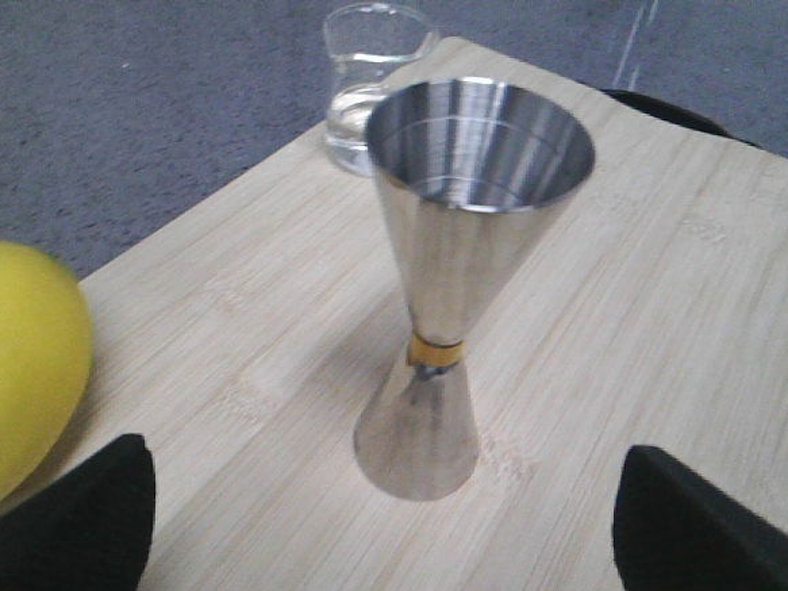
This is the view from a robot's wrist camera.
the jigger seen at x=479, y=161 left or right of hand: right
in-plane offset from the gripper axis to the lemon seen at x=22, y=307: left by 0.096 m / up by 0.007 m
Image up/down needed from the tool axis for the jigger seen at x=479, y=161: up
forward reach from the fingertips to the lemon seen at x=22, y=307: 0.069 m
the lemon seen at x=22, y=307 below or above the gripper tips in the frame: above
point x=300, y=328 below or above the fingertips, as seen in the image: above
